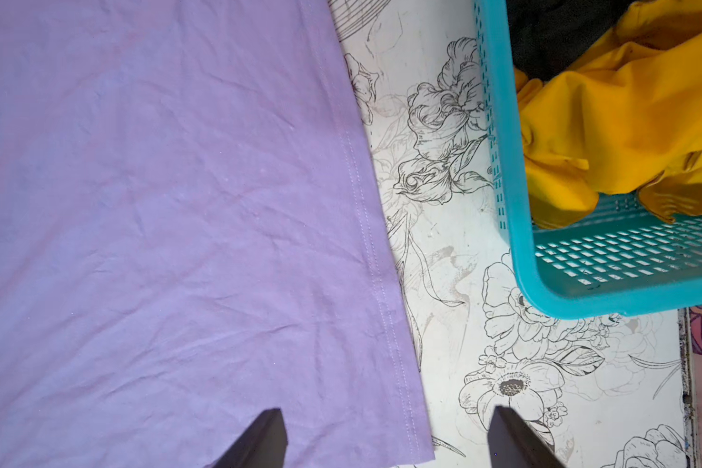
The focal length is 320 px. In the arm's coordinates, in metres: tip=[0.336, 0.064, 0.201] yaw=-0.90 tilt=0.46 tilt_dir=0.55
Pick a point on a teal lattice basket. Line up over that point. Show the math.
Teal lattice basket: at (630, 283)
Spot straight below the gripper: (376, 306)
Offset right in the image: about 0.156 m
Offset up in the image: about 0.029 m
Image right, in the arm's axes = (cos(yaw), sin(yaw)) = (cos(-0.90), sin(-0.90)) = (0.622, -0.783)
Image up, in the arm's axes = (-sin(yaw), cos(yaw)) = (0.783, 0.622)
Move = offset right * image right + offset up * image up = 0.156 * (0.622, -0.783) + 0.029 * (0.783, 0.622) = (0.120, -0.104) m
Goal = tip + move = (0.336, 0.064) + (0.120, -0.104) = (0.456, -0.040) m
Distance to move = sqrt(0.120^2 + (-0.104)^2) = 0.159 m
Lined up before moving (within 0.02 m)? 0.159 >= 0.02, so no
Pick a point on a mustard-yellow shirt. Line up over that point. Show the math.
Mustard-yellow shirt: at (656, 104)
Spot straight below the gripper: (376, 306)
Offset right in the image: about 0.164 m
Offset up in the image: about 0.131 m
Image right, in the arm's axes = (cos(yaw), sin(yaw)) = (cos(-0.90), sin(-0.90)) = (0.622, -0.783)
Image up, in the arm's axes = (-sin(yaw), cos(yaw)) = (0.783, 0.622)
Move = offset right * image right + offset up * image up = 0.164 * (0.622, -0.783) + 0.131 * (0.783, 0.622) = (0.205, -0.047) m
Goal = tip + move = (0.336, 0.064) + (0.205, -0.047) = (0.541, 0.017) m
Distance to move = sqrt(0.205^2 + (-0.047)^2) = 0.210 m
Lined up before moving (within 0.02 m)? 0.210 >= 0.02, so no
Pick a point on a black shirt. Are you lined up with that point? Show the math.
Black shirt: at (565, 10)
Spot straight below the gripper: (376, 306)
Offset right in the image: about 0.122 m
Offset up in the image: about 0.197 m
Image right, in the arm's axes = (cos(yaw), sin(yaw)) = (cos(-0.90), sin(-0.90)) = (0.622, -0.783)
Image up, in the arm's axes = (-sin(yaw), cos(yaw)) = (0.783, 0.622)
Move = offset right * image right + offset up * image up = 0.122 * (0.622, -0.783) + 0.197 * (0.783, 0.622) = (0.230, 0.027) m
Goal = tip + move = (0.336, 0.064) + (0.230, 0.027) = (0.566, 0.091) m
Distance to move = sqrt(0.230^2 + 0.027^2) = 0.232 m
Lined up (within 0.02 m)? 0.232 >= 0.02, so no
